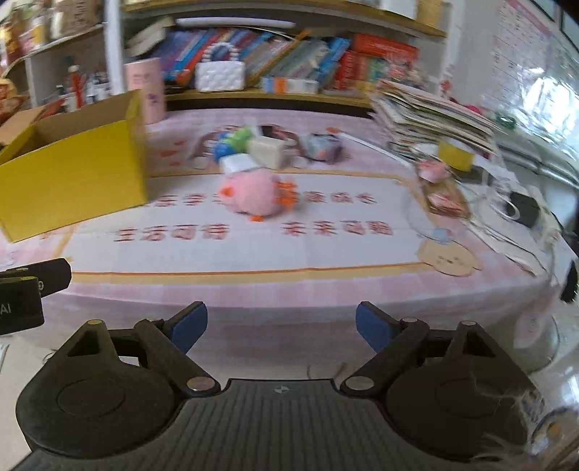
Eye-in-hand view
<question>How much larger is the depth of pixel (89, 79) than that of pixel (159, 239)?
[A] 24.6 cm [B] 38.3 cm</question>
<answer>[B]</answer>
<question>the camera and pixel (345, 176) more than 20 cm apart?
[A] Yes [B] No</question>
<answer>[A]</answer>
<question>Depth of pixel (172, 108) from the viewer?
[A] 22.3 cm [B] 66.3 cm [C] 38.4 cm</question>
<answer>[B]</answer>
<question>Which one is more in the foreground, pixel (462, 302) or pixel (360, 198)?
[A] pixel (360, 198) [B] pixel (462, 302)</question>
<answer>[B]</answer>
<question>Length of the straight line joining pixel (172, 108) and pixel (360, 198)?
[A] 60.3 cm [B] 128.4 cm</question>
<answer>[A]</answer>
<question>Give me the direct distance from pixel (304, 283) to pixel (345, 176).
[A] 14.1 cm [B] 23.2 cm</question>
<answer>[B]</answer>
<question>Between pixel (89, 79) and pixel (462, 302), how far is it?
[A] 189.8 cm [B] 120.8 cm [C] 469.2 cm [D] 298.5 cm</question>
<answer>[B]</answer>
